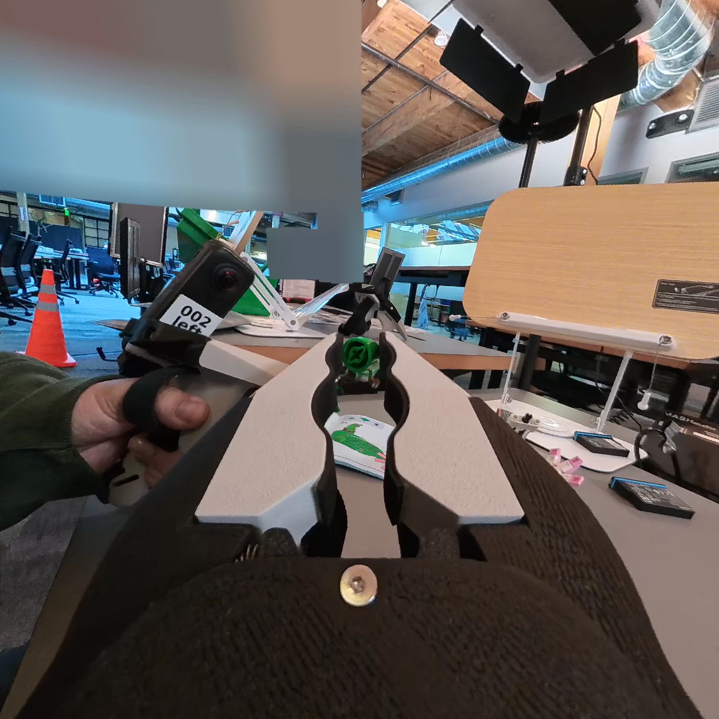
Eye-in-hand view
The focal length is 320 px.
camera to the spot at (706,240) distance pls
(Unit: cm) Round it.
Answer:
about 41 centimeters
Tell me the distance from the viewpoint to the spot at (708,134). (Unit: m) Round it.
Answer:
about 2.79 meters
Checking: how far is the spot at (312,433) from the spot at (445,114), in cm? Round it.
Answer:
about 575 centimeters
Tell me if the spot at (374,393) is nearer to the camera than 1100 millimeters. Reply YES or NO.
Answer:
YES
